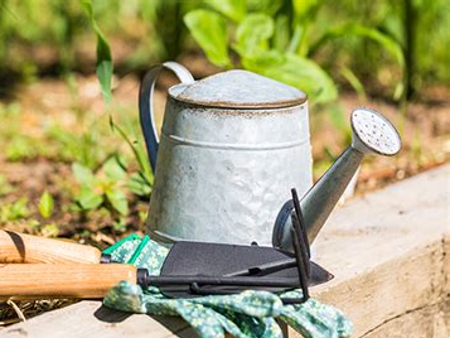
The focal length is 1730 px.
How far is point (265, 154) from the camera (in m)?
1.501
